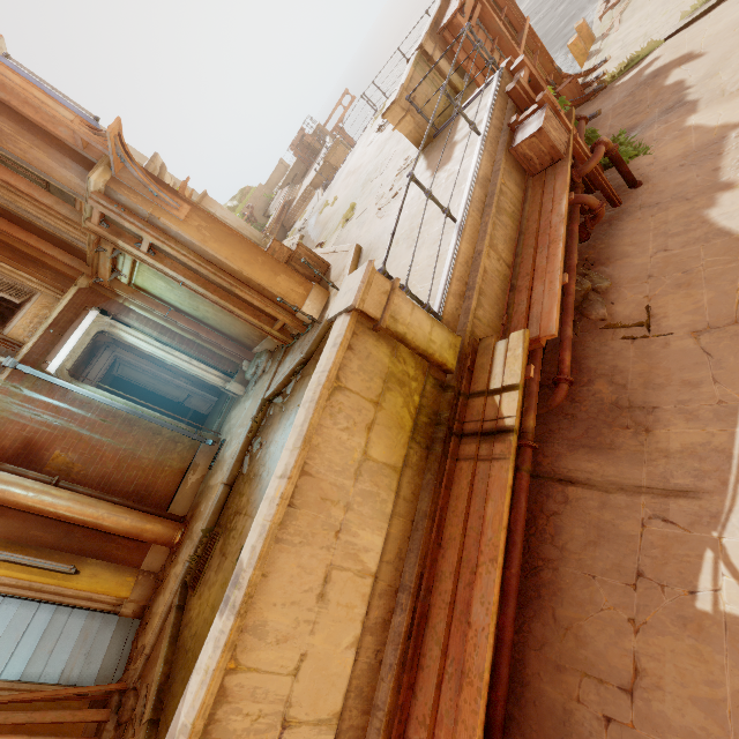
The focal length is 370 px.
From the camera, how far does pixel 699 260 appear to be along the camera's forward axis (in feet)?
17.1

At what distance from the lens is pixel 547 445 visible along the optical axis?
4.66 meters

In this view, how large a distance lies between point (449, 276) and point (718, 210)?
4.41 metres

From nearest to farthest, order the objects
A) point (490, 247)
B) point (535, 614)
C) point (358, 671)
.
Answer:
point (358, 671)
point (535, 614)
point (490, 247)

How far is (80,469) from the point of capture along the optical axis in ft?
25.9

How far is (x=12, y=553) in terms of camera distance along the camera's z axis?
22.3 feet

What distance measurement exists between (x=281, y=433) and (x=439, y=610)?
4448 millimetres

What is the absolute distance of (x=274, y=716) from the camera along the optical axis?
2.59 metres

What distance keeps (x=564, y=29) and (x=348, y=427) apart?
33.9m

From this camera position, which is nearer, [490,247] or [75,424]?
[490,247]

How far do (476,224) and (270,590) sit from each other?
16.7ft

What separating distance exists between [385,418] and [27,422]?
26.8 ft

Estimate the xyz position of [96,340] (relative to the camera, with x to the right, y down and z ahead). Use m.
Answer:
(-7.77, -0.84, 10.52)

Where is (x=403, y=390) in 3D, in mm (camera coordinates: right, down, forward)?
(359, 225, 3898)

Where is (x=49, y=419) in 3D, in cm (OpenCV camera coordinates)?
(-673, 106, 777)

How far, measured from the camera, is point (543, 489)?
4375 mm

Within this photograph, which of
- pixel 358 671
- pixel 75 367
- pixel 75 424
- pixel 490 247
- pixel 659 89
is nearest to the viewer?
pixel 358 671

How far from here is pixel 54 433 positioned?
25.5 feet

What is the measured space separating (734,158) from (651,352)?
12.9 ft

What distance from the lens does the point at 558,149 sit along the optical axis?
5.73 m

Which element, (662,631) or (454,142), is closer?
(662,631)

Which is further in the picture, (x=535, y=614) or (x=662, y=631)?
(x=535, y=614)

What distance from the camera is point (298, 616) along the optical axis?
2824 mm
